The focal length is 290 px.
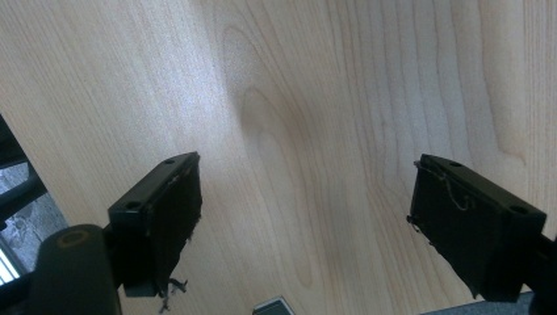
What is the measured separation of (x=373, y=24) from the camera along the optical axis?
131mm

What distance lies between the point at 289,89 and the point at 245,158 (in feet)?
0.139

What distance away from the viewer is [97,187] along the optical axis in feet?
0.515

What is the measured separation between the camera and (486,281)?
70 mm

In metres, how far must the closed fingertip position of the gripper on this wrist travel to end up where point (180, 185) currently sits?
0.047

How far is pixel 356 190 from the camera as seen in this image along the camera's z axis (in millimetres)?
159

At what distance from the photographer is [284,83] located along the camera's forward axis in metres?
0.140

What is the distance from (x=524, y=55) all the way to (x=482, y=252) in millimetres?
119

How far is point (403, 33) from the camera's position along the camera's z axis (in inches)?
5.23

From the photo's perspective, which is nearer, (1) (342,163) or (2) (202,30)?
(2) (202,30)

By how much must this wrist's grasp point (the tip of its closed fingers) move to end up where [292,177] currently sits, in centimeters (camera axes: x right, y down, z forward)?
(-0.1, 0.5, 4.4)

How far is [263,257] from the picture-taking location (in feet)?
0.568

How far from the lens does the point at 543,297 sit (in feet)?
0.204

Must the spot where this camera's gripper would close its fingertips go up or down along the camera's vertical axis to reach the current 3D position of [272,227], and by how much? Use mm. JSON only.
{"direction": "down", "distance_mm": 35}

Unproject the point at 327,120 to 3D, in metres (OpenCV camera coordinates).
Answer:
(0.025, -0.019, 0.146)

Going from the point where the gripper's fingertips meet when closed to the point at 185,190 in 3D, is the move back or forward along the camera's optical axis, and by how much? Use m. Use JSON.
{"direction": "back", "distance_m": 0.026}

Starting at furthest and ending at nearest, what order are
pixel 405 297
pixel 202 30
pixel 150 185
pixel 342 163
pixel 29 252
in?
pixel 29 252
pixel 405 297
pixel 342 163
pixel 202 30
pixel 150 185

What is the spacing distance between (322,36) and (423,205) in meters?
0.087

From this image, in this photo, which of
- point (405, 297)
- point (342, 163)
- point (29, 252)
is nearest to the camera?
point (342, 163)

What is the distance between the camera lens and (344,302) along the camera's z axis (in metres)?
0.185

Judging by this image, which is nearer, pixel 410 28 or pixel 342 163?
pixel 410 28

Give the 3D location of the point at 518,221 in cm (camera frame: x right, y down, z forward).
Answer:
(5.3, 1.4, 6.3)

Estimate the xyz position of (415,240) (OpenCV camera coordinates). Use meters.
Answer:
(0.083, 0.050, 0.170)

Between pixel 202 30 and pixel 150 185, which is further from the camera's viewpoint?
pixel 202 30

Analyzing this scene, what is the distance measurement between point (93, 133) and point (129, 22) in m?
0.059

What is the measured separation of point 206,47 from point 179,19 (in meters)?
0.017
